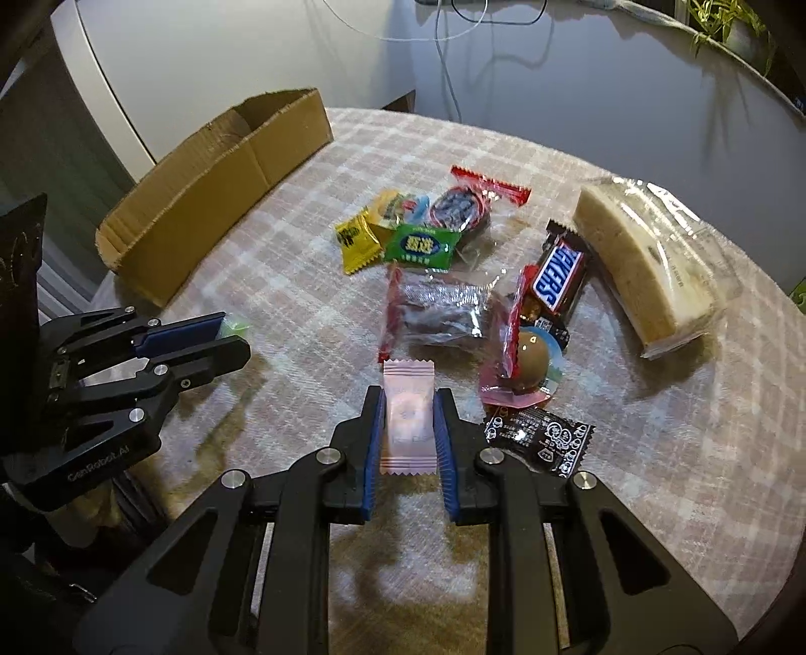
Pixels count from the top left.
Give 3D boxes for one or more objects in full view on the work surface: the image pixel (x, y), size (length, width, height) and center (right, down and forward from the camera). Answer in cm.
- brown round lollipop: [533, 357], [2.6, 1.9, 1.6], [5.9, 1.9, 13.8] cm
- clear red snack package: [425, 307], [5.8, 4.0, 3.1], [1.9, -0.4, 14.9] cm
- clear red snack package: [481, 207], [7.1, 4.6, 3.0], [4.7, -7.5, 18.3] cm

